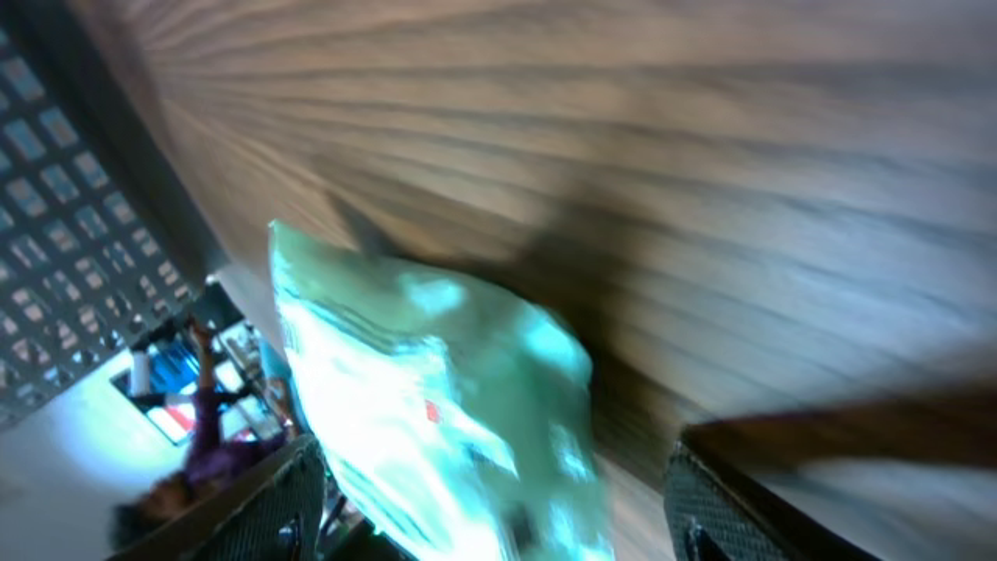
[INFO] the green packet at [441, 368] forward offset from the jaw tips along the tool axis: 0.007 meters
